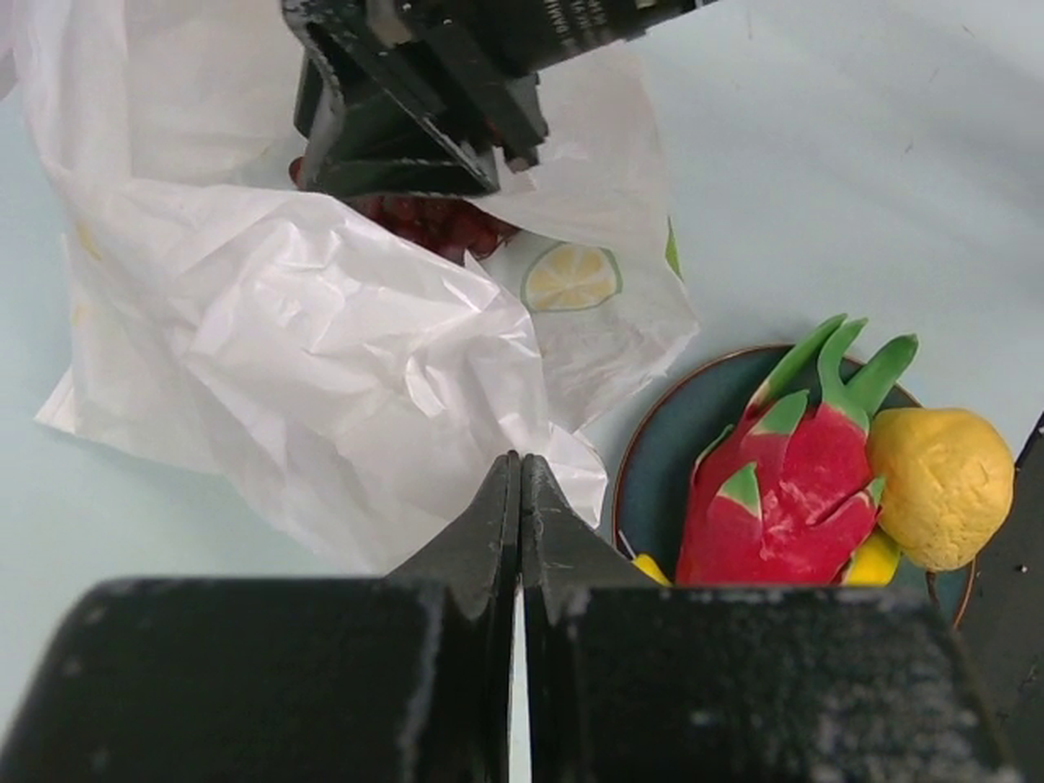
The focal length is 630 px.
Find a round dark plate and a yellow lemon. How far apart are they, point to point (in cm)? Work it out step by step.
Round dark plate: pixel (705, 400), depth ≈ 38.1 cm
Yellow lemon: pixel (943, 464), depth ≈ 31.6 cm
Gap in the image plane ≈ 10.8 cm
Depth gap = 38.1 - 31.6 = 6.5 cm
Straight-line distance = sqrt(gap in the image plane^2 + depth gap^2) = sqrt(10.8^2 + 6.5^2) = 12.6 cm
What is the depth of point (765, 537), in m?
0.300
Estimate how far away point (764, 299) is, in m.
0.417
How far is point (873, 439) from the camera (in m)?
0.343
